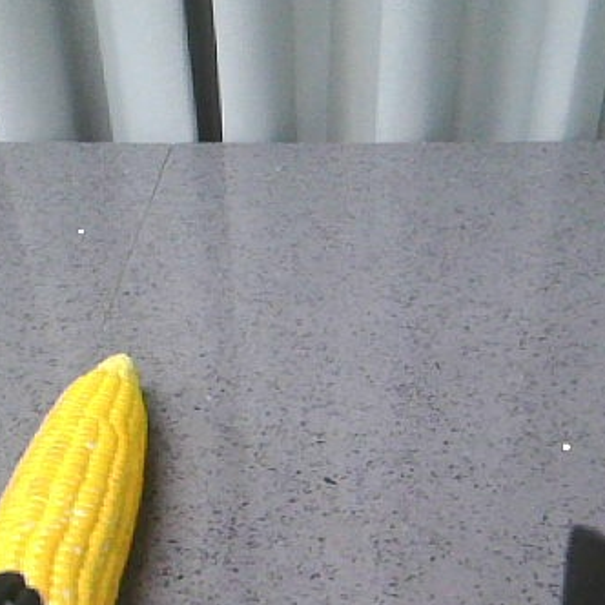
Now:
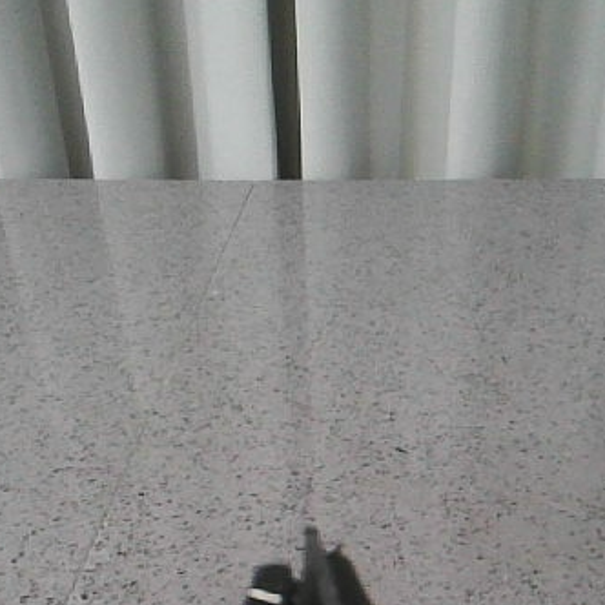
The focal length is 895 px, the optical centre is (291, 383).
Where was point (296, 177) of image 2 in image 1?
[216, 139]
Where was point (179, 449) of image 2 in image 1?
hidden
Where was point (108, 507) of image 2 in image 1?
hidden
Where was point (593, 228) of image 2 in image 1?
[529, 203]
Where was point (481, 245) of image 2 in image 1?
[414, 224]
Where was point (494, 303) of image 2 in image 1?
[427, 296]
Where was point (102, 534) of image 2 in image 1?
hidden
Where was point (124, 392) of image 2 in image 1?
[30, 414]
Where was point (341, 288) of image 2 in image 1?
[266, 279]
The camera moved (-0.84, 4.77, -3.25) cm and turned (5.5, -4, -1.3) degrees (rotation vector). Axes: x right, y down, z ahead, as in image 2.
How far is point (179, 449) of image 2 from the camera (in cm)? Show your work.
Same point in image 1: hidden, so can't triangulate
Estimated depth ≈ 41.1 cm
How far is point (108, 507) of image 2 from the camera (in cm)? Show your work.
Same point in image 1: hidden, so can't triangulate
Estimated depth ≈ 37.7 cm
